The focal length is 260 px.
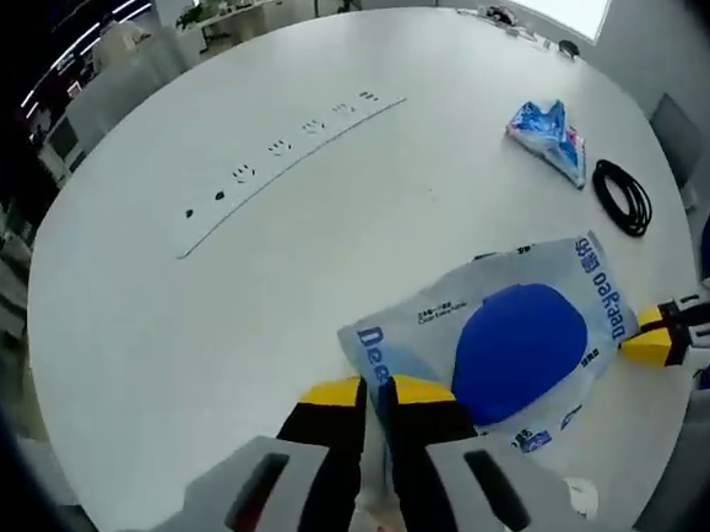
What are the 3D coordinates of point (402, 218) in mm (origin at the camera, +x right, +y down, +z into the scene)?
(34, -34, 179)

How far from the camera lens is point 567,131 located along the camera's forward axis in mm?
226

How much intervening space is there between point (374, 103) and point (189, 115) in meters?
0.280

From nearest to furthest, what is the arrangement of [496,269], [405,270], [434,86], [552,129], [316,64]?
[496,269], [405,270], [552,129], [434,86], [316,64]

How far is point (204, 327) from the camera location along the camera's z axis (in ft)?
0.502

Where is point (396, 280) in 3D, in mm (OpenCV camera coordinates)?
(26, 9, 161)

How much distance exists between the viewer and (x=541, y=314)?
12.8 centimetres

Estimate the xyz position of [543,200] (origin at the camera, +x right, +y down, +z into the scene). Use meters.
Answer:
(0.170, -0.060, 0.184)

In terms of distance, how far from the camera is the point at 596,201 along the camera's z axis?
0.184 meters

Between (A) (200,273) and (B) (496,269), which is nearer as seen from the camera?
(B) (496,269)

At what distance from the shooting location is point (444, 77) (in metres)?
0.283

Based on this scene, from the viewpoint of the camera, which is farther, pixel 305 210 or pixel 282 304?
pixel 305 210

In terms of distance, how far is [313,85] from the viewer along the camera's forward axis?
0.277m

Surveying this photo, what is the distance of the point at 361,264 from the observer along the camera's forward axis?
16.7 cm

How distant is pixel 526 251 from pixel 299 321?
155 millimetres

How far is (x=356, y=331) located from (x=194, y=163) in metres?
0.245

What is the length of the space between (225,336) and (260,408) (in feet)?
0.170

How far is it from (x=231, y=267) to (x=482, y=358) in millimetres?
172

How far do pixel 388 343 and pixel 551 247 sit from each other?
0.140 meters

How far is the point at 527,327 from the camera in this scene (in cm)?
12.6

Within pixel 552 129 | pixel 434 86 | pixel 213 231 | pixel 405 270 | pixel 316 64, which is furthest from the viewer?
pixel 316 64

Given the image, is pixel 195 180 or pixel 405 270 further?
pixel 195 180

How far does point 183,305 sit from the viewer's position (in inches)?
6.30
